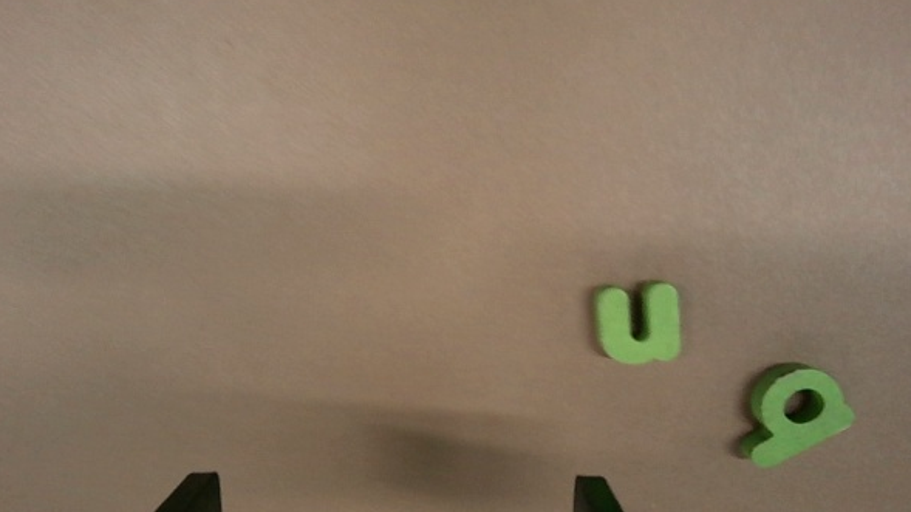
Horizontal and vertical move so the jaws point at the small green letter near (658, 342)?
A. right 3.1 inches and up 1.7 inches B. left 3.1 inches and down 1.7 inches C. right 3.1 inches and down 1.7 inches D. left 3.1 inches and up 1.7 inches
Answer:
A
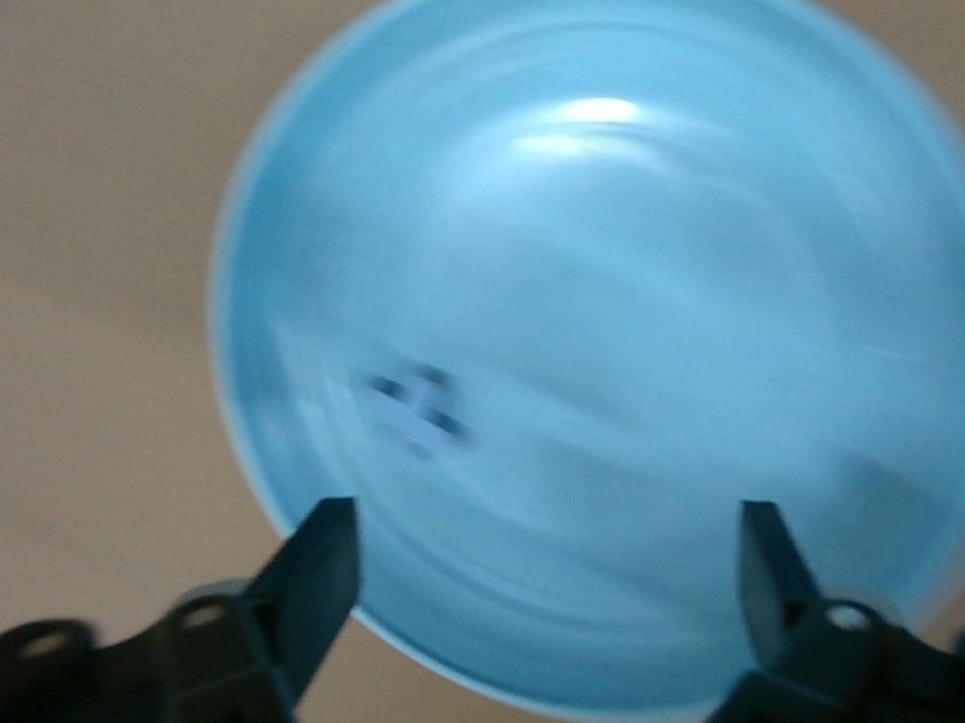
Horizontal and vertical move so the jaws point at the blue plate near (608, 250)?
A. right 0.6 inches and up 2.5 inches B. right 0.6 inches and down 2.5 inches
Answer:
A
